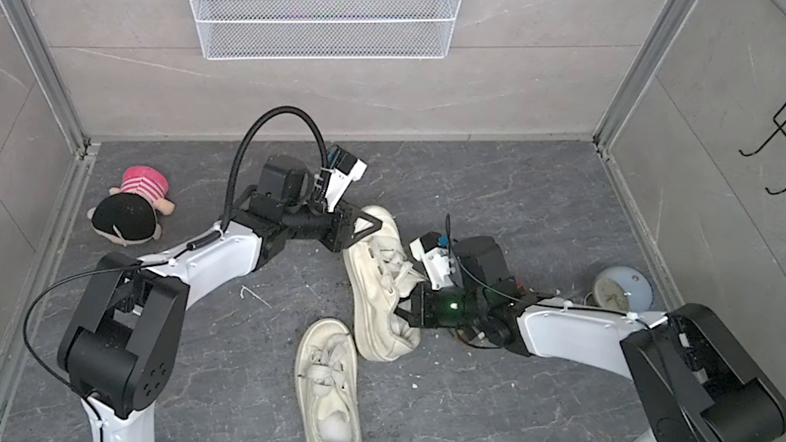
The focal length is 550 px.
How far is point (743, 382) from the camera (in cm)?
47.5
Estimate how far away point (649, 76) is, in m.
1.11
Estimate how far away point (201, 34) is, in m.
0.92
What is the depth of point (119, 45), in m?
1.08
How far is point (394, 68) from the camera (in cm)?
114.9
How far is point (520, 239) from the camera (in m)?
1.07
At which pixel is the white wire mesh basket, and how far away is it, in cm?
(233, 18), 95.6 cm
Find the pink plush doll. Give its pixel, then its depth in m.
(133, 209), 1.001 m
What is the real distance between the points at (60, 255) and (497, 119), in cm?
96.5
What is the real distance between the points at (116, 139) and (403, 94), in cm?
64.8
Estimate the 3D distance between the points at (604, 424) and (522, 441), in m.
0.14
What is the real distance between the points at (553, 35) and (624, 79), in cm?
20.9
